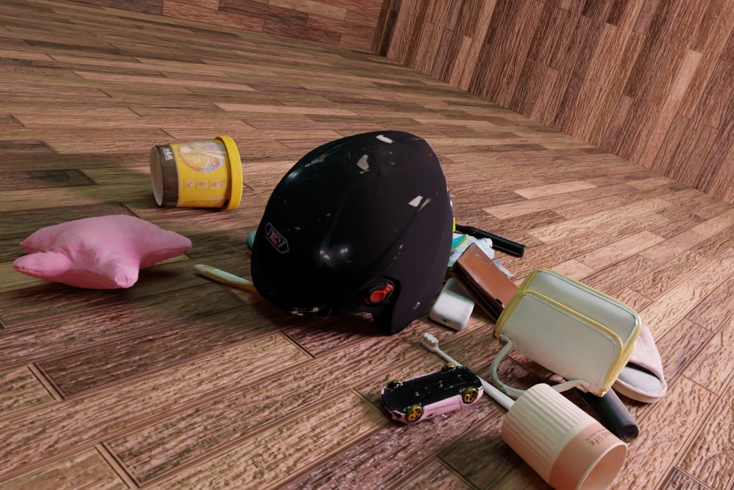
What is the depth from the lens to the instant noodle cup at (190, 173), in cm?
97.4
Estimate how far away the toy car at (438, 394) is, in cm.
70.2
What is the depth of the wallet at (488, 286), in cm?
97.8
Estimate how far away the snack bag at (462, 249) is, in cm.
109.8
